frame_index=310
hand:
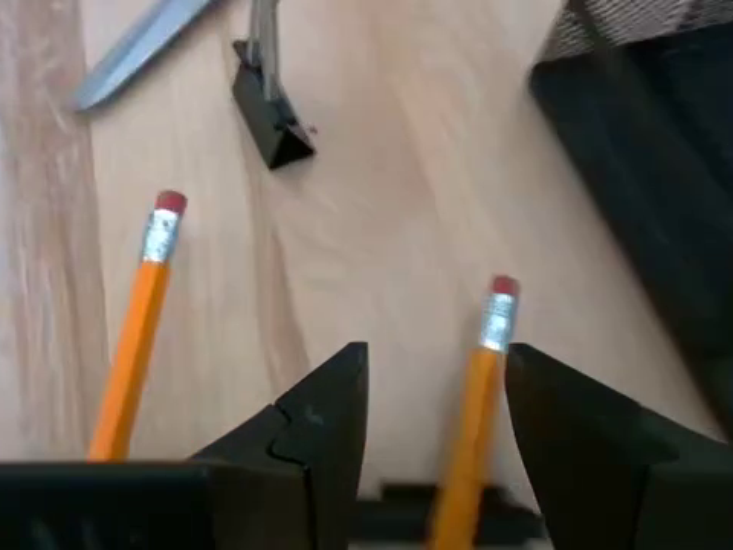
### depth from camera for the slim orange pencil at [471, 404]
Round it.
12 centimetres

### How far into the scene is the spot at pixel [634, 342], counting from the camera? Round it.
13 centimetres

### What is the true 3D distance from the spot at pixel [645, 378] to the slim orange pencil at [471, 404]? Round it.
5 centimetres

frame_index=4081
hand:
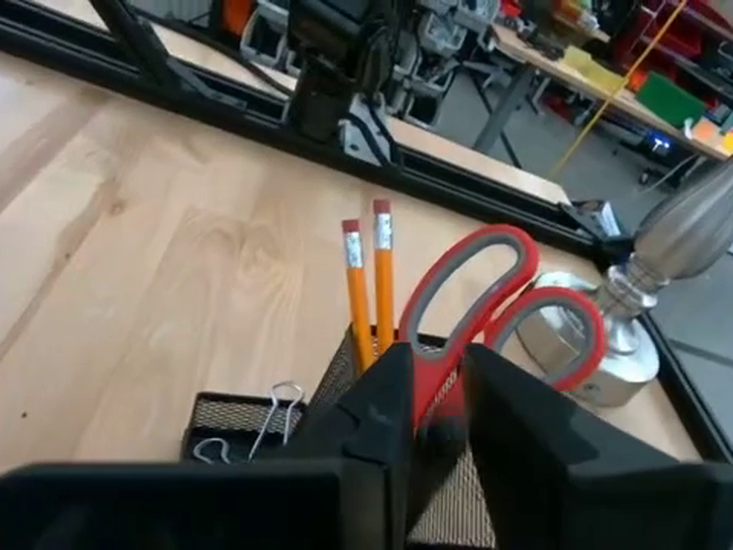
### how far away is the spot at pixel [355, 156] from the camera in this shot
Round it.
49 centimetres

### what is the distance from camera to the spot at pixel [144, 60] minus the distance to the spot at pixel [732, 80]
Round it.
-295 centimetres

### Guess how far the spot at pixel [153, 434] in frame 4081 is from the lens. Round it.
25 centimetres

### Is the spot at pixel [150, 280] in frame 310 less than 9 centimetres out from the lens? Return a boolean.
false

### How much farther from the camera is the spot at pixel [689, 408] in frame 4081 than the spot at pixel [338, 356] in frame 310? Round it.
32 centimetres

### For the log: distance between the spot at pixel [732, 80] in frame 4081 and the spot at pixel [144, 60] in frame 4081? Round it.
425 centimetres

